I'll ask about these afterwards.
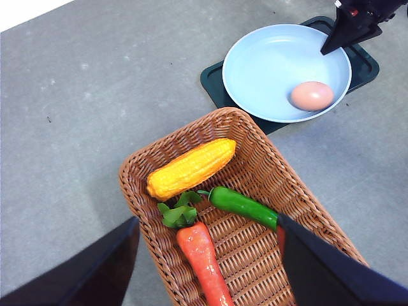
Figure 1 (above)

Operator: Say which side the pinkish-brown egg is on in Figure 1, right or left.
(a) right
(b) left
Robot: a
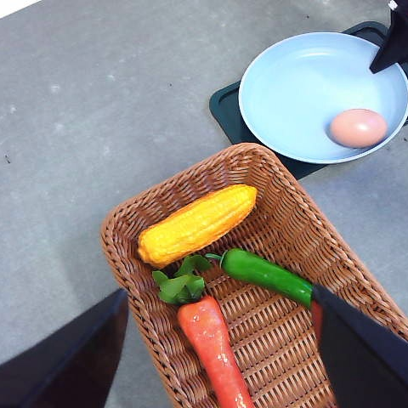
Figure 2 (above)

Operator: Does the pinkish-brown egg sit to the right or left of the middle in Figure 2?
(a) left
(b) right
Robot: b
